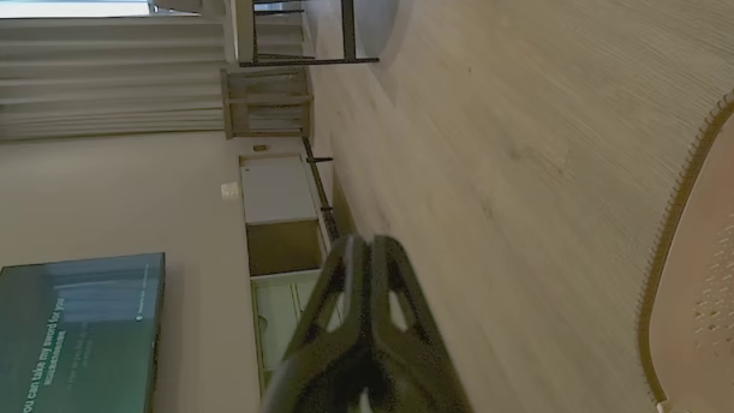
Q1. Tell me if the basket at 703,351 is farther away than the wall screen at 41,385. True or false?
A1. False.

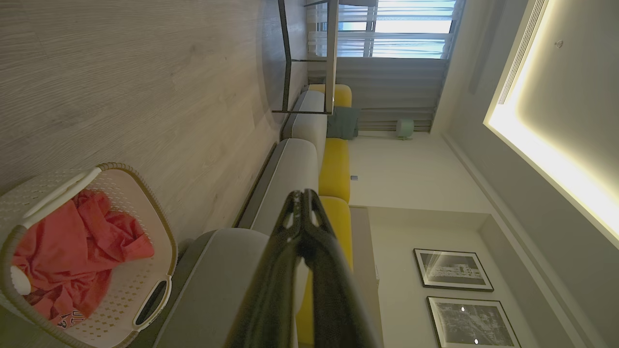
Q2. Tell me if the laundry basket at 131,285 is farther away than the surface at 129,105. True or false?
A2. False.

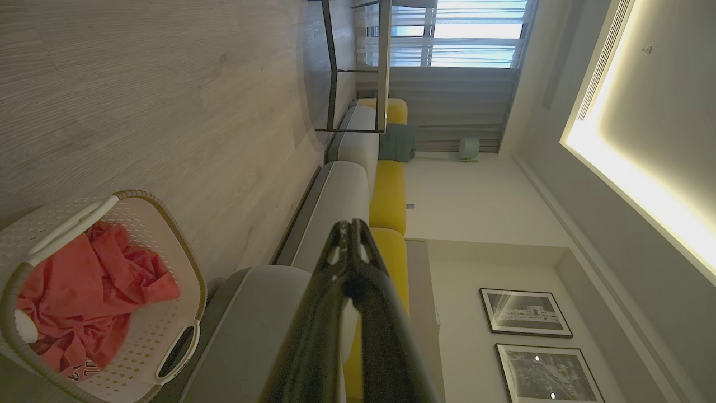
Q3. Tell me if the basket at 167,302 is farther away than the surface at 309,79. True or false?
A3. False.

